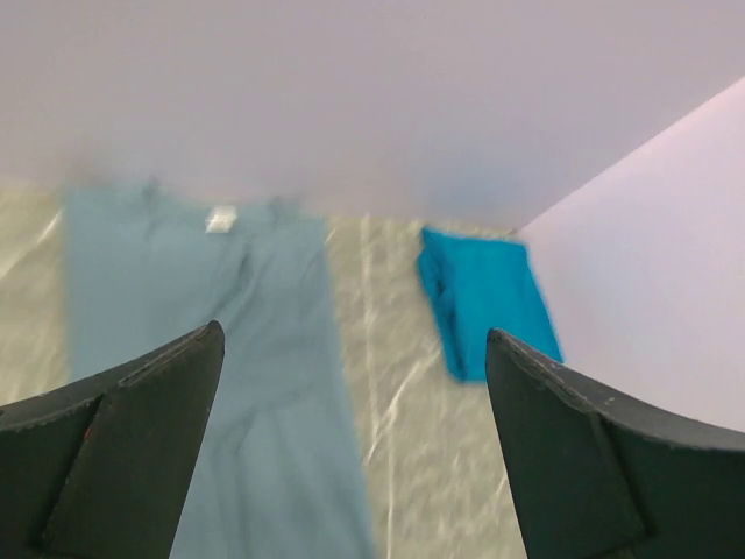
How far past the fingertips, in the pointing direction, is the small white label? Use a full sentence.
Answer:
Moving straight along its axis, the tool tip reaches the level of the small white label after 12.1 inches.
In this picture, the small white label is left of the gripper or right? Use a full sentence.
Answer:
For alignment with the small white label, the direction of travel is left.
